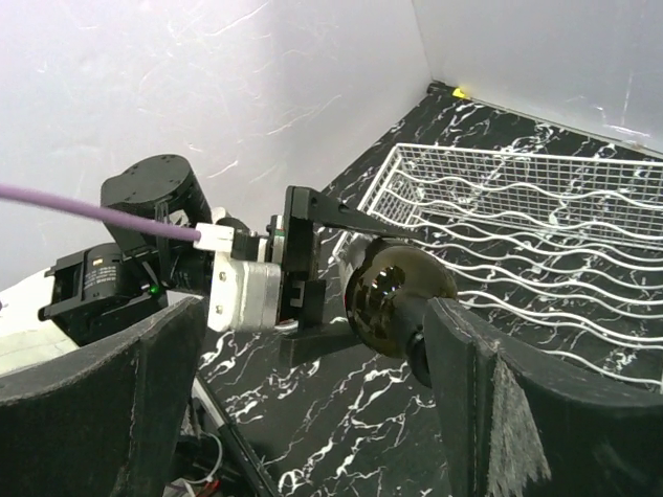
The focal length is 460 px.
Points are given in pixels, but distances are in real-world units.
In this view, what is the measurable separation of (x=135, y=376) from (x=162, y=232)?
212 millimetres

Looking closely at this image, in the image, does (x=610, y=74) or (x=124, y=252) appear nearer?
(x=124, y=252)

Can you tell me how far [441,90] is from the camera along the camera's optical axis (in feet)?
3.08

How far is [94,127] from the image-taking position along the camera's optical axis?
64.0cm

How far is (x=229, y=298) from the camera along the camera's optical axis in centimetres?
27.5

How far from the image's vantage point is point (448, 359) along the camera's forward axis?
0.398 ft

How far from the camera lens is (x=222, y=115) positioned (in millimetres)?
744

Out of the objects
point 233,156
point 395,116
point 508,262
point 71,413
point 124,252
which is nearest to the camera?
point 71,413

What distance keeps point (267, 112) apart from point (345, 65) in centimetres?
17.6

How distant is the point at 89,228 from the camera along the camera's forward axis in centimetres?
70.3

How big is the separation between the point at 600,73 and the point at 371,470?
0.65 metres

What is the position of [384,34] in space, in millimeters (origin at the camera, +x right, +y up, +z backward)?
(101, 404, -855)

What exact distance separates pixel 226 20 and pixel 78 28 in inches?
7.97

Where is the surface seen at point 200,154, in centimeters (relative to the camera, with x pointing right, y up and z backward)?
(-21.5, 15.5, -75.2)

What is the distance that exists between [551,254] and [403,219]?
232mm

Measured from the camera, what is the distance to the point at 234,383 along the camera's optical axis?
2.270 ft

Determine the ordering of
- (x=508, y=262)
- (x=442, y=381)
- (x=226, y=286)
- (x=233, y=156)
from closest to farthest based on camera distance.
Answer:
1. (x=442, y=381)
2. (x=226, y=286)
3. (x=508, y=262)
4. (x=233, y=156)

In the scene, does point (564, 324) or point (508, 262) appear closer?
point (564, 324)

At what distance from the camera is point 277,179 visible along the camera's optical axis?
0.87 metres

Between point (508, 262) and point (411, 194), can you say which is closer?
point (508, 262)

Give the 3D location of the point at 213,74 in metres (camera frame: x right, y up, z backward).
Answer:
(-0.182, 0.268, -0.703)

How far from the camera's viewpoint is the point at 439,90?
94.2cm

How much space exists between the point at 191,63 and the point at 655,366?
2.369 feet
